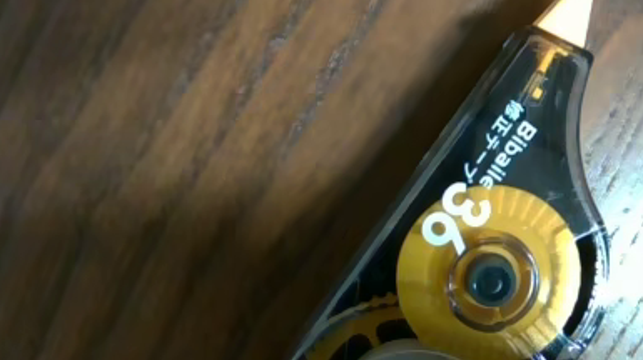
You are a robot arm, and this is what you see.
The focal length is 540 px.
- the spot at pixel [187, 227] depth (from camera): 10 centimeters.
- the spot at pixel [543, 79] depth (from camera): 8 centimeters.
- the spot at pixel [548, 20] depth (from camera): 8 centimeters.
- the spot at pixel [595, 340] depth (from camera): 9 centimeters.
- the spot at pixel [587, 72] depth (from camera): 8 centimeters.
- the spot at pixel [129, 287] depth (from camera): 10 centimeters.
